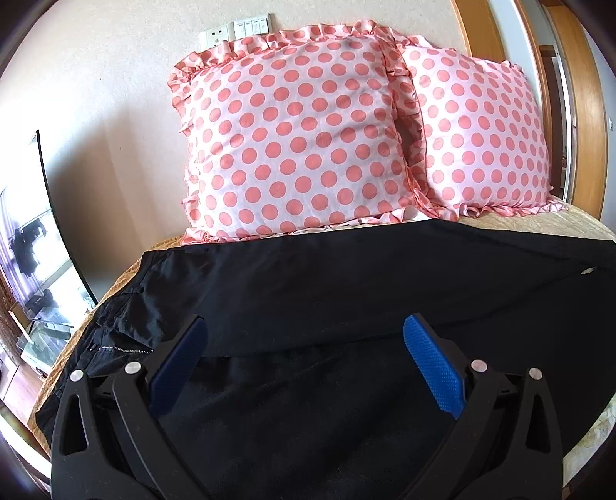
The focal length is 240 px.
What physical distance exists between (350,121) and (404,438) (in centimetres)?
43.5

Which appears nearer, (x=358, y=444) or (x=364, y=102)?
(x=358, y=444)

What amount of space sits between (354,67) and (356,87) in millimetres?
46

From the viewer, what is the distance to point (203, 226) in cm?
48.7

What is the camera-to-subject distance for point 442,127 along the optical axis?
362mm

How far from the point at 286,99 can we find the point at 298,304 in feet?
1.15

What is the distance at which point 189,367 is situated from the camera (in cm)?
8.4

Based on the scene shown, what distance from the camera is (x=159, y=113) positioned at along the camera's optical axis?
1.409 ft

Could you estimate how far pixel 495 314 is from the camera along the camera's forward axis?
176 mm

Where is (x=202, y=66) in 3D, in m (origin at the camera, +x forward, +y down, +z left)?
(0.372, -0.418, 0.236)

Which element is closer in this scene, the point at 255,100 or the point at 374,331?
the point at 374,331

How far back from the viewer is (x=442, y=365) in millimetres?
69

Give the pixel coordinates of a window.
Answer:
(27,246)

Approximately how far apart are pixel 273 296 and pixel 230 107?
35.4cm

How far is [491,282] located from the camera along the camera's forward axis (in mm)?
204

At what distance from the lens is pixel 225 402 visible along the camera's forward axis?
0.15 meters

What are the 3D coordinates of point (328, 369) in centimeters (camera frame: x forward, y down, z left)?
(17.6, 9.6, -1.7)
